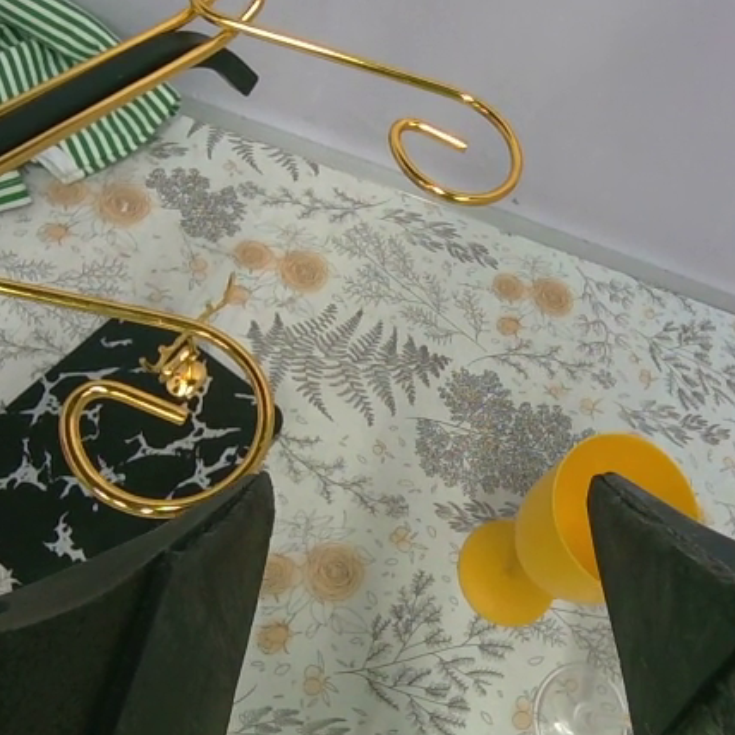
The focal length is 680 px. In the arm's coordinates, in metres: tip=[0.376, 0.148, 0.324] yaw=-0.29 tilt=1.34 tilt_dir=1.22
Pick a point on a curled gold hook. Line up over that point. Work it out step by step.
Curled gold hook: at (407, 126)
Going straight down, the gripper lands at: (311, 642)
Offset right in the image ≈ -0.001 m
Offset up in the image ≈ 0.153 m
Image right, in the arm's axes = (cos(yaw), sin(yaw)) = (cos(-0.29), sin(-0.29)) = (0.958, -0.286)
Image up, in the arm's axes = (-sin(yaw), cos(yaw)) = (0.286, 0.958)
Move = offset right · image right + offset up · image up = -0.001 · (0.958, -0.286) + 0.153 · (0.286, 0.958) = (0.043, 0.147) m
Target = tip + move = (0.376, 0.148) + (0.043, 0.147) = (0.419, 0.295) m
Distance to move = √(0.043² + 0.147²) = 0.153 m
Already lined up (within 0.02 m)? 0.153 ≥ 0.02, so no
